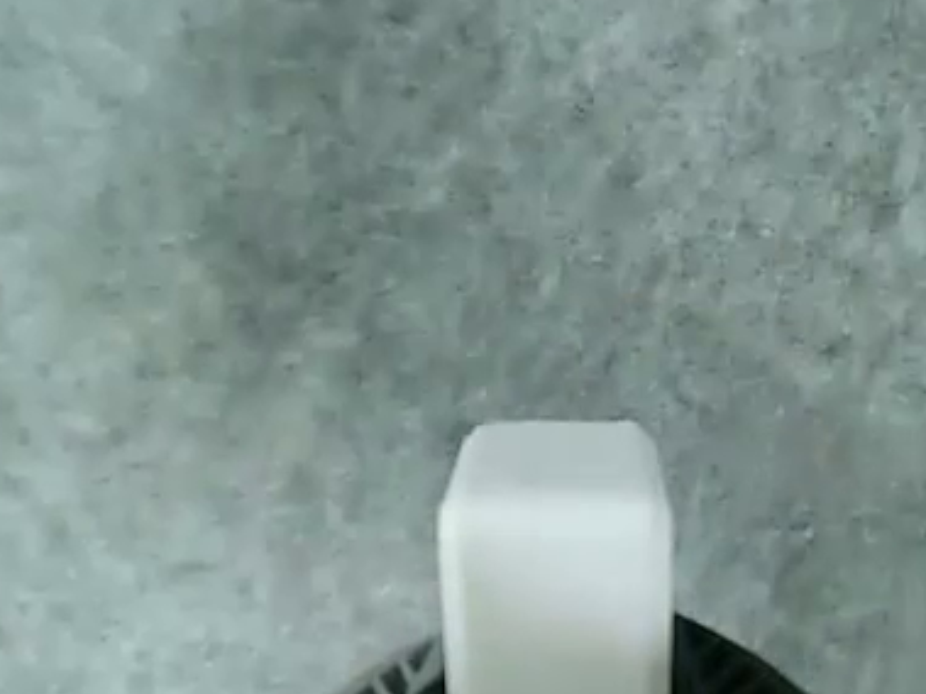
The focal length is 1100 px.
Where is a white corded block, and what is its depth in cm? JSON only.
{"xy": [550, 587], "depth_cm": 10.9}
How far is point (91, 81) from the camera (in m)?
0.181
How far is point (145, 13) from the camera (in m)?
0.177
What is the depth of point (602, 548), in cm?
10.7
